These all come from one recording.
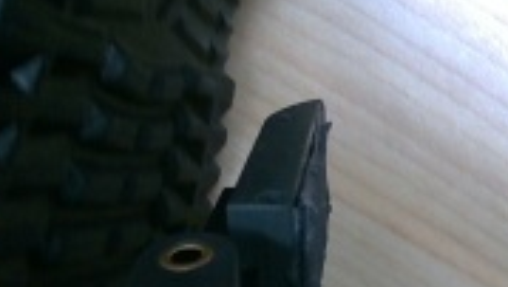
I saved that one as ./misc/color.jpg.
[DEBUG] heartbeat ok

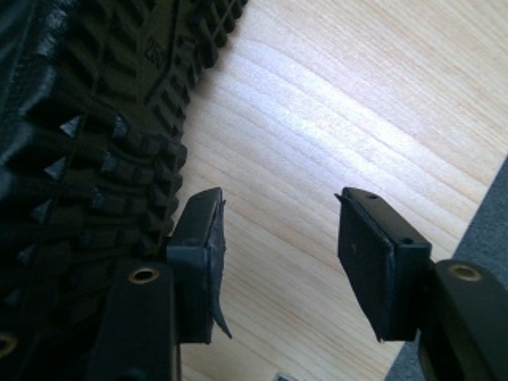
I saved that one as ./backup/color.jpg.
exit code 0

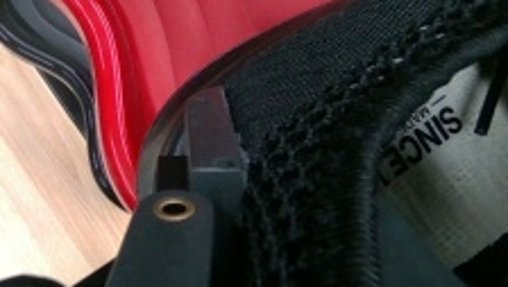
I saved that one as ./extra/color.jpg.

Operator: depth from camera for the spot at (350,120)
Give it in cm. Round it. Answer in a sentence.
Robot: The distance from the camera to the spot at (350,120) comes out to 8 centimetres.
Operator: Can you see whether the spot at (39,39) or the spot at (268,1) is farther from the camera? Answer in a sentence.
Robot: Seen from the camera, of the spot at (39,39) and the spot at (268,1) the further one is the spot at (39,39).
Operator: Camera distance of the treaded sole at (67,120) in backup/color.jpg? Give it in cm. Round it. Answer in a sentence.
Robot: The treaded sole at (67,120) in backup/color.jpg lies at roughly 7 centimetres from the camera.
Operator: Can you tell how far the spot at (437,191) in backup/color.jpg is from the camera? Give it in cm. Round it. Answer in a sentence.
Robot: From the lens, the spot at (437,191) in backup/color.jpg is about 16 centimetres away.
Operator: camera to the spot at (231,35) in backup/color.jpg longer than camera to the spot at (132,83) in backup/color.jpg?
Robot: Yes.
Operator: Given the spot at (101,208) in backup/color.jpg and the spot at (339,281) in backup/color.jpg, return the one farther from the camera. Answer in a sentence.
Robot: Ranking the spot at (101,208) in backup/color.jpg and the spot at (339,281) in backup/color.jpg by depth, the farther comes out as the spot at (339,281) in backup/color.jpg.
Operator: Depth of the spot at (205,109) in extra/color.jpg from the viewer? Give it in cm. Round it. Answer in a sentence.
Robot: The picture puts the spot at (205,109) in extra/color.jpg at a depth of 10 centimetres.
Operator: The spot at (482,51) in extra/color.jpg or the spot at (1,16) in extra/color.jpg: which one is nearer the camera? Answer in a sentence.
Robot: Looking at the spot at (482,51) in extra/color.jpg and the spot at (1,16) in extra/color.jpg, what sits nearer the lens is the spot at (482,51) in extra/color.jpg.
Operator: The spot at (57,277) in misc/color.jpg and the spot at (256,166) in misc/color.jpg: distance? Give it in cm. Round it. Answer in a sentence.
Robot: Taking depth into account, the spot at (57,277) in misc/color.jpg and the spot at (256,166) in misc/color.jpg are 4 centimetres apart.
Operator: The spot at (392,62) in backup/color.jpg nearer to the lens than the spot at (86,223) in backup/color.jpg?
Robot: No.
